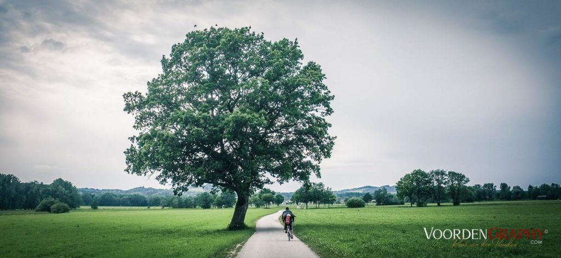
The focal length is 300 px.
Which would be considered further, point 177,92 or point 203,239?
point 177,92

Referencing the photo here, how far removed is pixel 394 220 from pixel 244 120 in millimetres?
29217

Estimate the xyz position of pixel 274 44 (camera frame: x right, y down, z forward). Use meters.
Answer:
(-0.62, -9.09, 32.09)

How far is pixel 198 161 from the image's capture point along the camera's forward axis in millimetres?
29859

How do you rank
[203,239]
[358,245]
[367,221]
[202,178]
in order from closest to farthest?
[358,245] → [203,239] → [202,178] → [367,221]

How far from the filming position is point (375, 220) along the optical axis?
43.2 m

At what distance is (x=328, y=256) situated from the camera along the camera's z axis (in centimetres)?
1537

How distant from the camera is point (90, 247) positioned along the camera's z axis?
2175 cm

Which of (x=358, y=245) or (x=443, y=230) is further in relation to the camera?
(x=443, y=230)

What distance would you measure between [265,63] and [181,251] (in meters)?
19.5

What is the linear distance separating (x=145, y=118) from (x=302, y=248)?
2240 centimetres

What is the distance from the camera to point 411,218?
4466cm

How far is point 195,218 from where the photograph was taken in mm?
60469

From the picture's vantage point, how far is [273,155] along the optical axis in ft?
101

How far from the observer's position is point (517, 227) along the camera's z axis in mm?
27406

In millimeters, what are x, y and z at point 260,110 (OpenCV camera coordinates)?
(-1880, -1699, 28016)

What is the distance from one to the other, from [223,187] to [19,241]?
59.4ft

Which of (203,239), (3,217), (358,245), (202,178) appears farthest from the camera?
(3,217)

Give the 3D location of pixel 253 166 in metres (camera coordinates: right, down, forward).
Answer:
(-2.51, 3.45, 27.64)

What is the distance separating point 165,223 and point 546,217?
51857 millimetres

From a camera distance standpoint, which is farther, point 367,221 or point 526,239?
point 367,221

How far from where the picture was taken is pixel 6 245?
945 inches

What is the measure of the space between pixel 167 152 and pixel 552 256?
2653 centimetres
